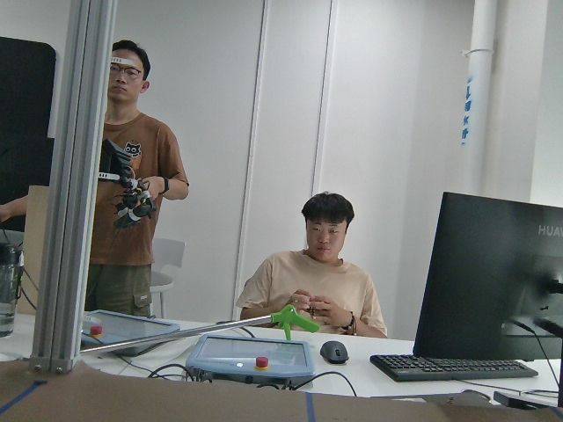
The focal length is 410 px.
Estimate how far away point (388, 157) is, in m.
2.60
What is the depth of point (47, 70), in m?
2.51
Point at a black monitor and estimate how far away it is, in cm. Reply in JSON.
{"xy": [495, 270], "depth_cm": 78.2}
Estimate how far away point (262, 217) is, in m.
2.58
